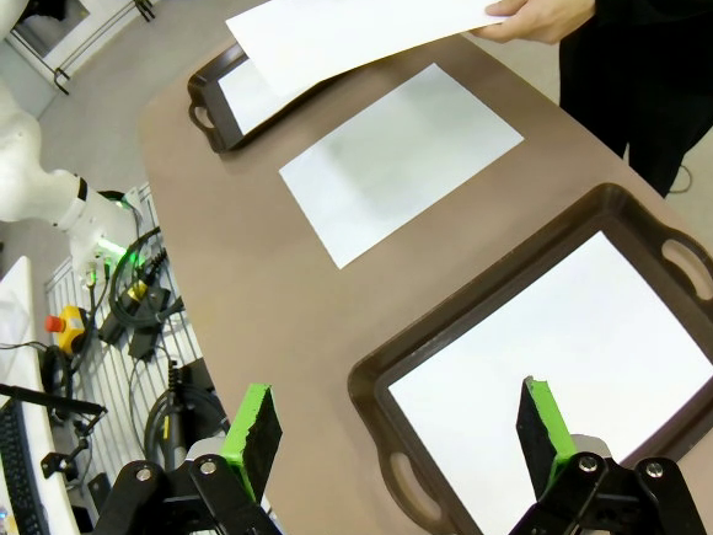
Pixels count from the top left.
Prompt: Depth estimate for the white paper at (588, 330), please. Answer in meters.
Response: 0.439 meters

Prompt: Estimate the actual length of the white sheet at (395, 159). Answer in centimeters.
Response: 29.3 centimeters

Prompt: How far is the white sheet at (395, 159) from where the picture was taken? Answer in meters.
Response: 0.601 meters

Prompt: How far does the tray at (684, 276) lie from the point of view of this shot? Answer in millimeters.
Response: 424 millimeters

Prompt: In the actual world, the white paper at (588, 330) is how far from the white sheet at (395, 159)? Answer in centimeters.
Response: 33.6 centimeters

